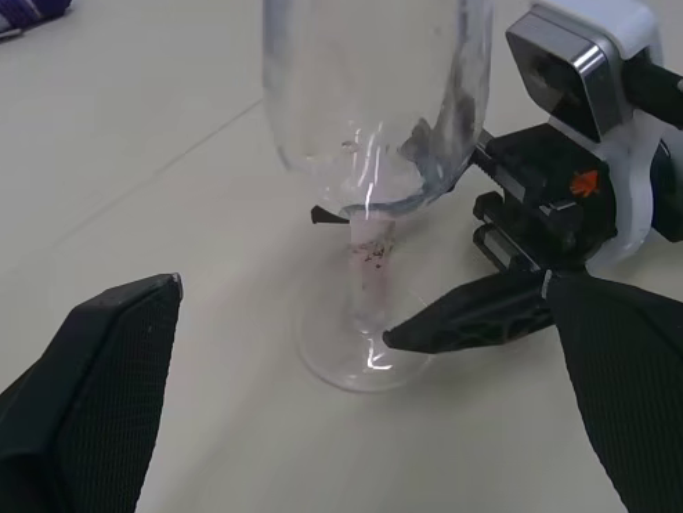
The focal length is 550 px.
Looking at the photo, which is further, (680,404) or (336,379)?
(336,379)

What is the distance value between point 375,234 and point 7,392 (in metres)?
0.16

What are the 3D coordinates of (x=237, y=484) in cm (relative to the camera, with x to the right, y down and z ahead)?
(-4.0, 8.9, 21.0)

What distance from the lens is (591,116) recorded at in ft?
0.63

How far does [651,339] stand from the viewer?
74mm

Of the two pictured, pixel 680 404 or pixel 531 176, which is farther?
pixel 531 176

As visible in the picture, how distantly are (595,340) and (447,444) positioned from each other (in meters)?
0.15

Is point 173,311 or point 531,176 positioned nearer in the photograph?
point 173,311

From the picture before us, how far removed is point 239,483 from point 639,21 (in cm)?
21.7

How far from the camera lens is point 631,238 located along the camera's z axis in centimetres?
22.3

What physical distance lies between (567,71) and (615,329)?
0.436 ft

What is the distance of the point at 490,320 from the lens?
208 millimetres

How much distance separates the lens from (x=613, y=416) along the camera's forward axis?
0.269 ft

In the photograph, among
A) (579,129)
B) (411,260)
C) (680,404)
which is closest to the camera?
(680,404)

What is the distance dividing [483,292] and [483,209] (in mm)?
62

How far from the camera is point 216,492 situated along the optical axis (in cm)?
20.8

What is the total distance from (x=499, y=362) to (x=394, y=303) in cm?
5.6

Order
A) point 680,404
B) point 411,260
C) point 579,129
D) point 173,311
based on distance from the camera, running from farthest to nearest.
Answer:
point 411,260
point 579,129
point 173,311
point 680,404

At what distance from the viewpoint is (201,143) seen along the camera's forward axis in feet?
1.21

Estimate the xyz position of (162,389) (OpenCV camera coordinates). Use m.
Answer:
(-0.029, 0.022, 0.089)

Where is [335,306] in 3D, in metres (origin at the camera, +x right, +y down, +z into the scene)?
(-0.003, 0.025, 0.269)

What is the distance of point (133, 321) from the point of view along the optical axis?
0.08m

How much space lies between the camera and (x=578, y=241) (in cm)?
21.7
